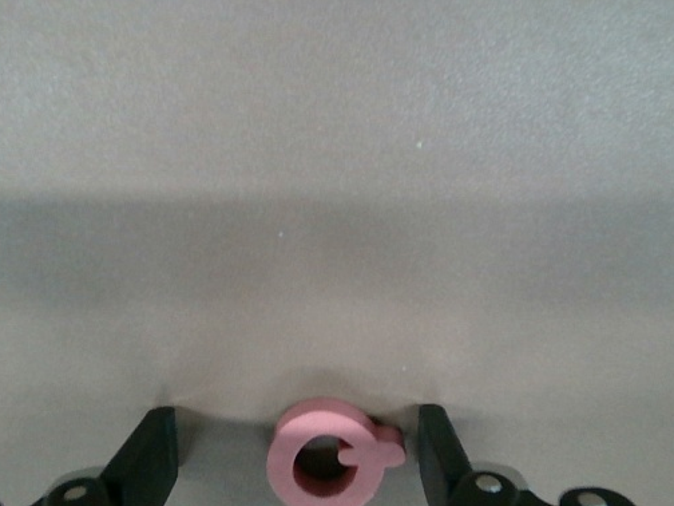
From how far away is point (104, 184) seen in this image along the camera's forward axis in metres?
0.142

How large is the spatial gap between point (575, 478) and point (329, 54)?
0.142 metres

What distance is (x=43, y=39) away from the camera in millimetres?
135

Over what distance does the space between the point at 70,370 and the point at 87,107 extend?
76mm

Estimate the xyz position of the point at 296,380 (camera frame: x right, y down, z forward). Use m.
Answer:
(-0.012, 0.037, 0.151)

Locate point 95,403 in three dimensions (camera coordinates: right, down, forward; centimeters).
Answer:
(-7.1, 4.4, 15.3)

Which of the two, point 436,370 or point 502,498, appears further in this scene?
point 436,370

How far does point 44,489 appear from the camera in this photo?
0.157 m

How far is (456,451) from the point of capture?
0.126 meters

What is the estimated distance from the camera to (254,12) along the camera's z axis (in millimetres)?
134

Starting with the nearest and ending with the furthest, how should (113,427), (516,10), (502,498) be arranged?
1. (502,498)
2. (516,10)
3. (113,427)

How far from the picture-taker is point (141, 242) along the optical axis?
144 millimetres

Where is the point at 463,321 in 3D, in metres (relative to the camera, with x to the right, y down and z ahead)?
(0.036, 0.019, 0.148)

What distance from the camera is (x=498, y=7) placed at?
13.4cm

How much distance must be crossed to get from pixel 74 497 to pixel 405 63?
128 millimetres

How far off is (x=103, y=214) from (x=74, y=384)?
0.052m

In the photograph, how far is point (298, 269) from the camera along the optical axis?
0.478 ft

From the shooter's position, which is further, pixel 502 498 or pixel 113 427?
pixel 113 427

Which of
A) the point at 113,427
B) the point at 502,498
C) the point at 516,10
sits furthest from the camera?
the point at 113,427

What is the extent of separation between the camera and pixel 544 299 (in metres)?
0.147

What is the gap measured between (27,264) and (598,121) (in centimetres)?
16.4

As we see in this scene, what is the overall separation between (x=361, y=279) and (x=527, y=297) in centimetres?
4.7

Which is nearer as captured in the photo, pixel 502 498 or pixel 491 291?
pixel 502 498
